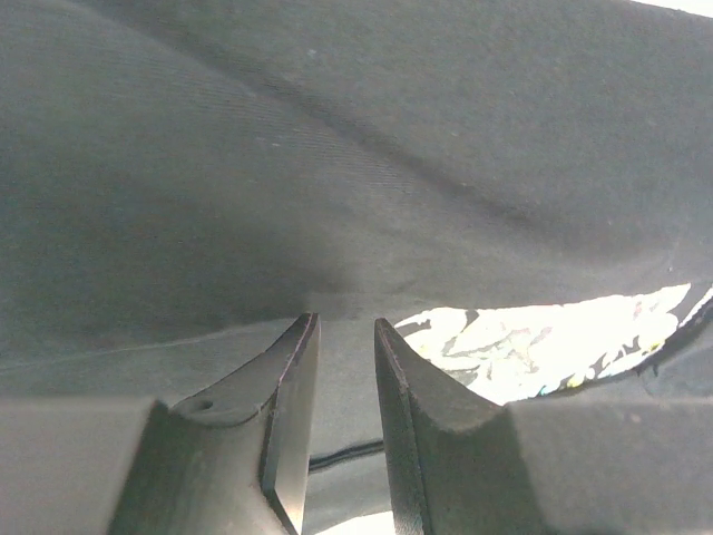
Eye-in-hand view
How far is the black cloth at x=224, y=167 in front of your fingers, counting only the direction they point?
1.4 cm
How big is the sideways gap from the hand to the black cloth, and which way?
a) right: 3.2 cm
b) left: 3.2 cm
b
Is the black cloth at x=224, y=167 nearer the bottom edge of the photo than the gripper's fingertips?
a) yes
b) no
b
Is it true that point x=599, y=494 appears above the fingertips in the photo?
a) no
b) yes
a
